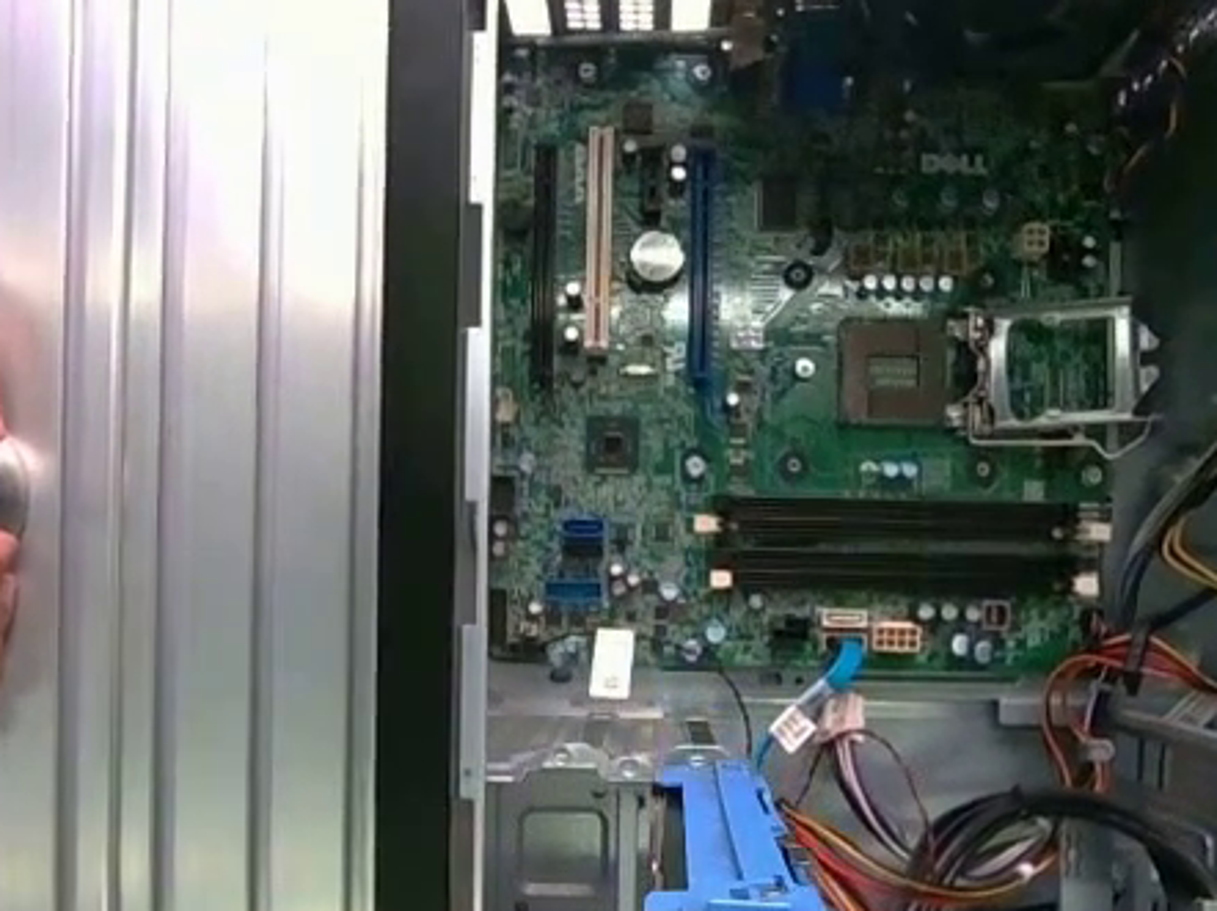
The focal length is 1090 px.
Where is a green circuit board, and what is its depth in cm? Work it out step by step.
Location: (832, 240)
Edge pixels: (793, 667), (813, 114)
Apparent size = √((813 - 793)² + (667 - 114)²) = 553 px
Physical size ≈ 21.9 cm
Distance = focal length · physical size / apparent size = 1090 · 21.9 / 553 = 43.2 cm
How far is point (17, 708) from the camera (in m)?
0.446
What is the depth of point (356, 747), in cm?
44.9
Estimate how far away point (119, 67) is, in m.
0.443
